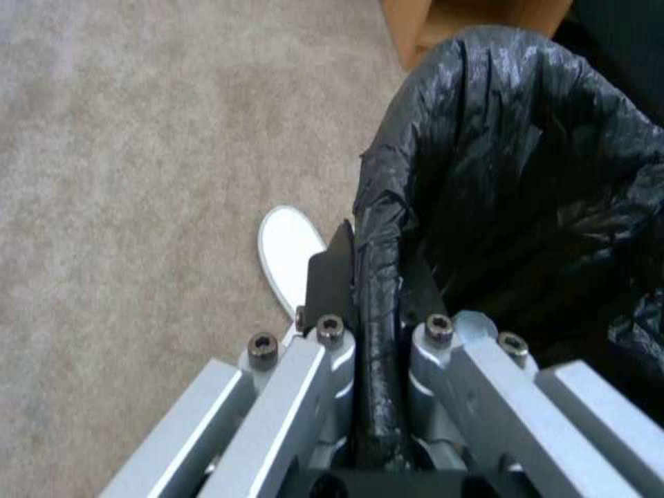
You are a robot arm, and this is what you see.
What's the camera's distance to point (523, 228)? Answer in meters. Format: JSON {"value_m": 0.179}
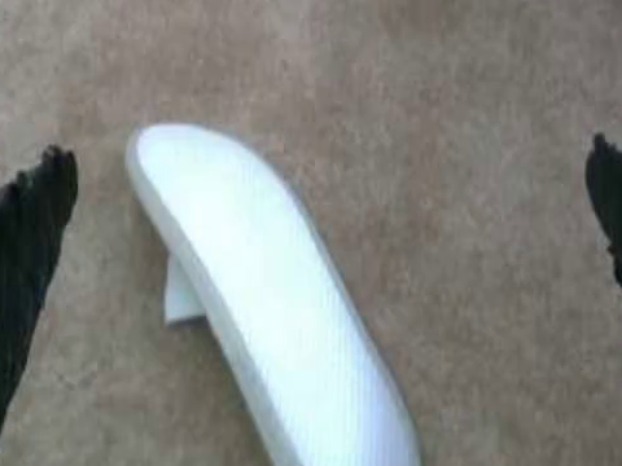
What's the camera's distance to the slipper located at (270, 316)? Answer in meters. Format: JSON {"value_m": 0.337}
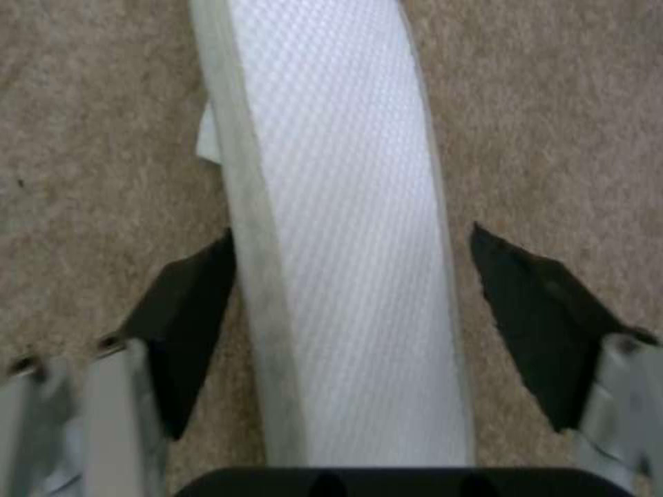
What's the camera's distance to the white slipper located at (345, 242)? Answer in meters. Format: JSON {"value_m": 0.103}
